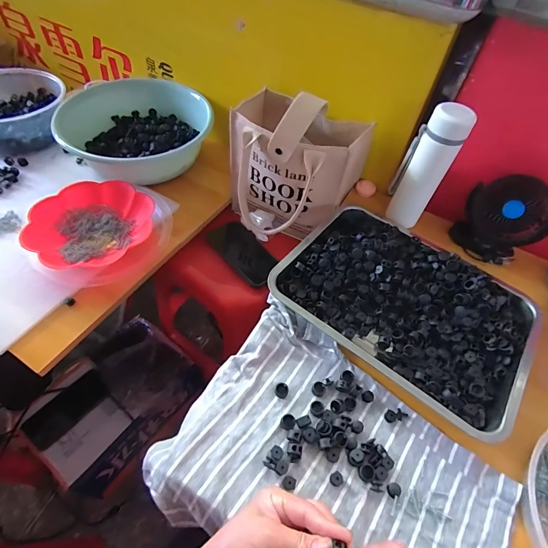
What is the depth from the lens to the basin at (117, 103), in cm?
70.8
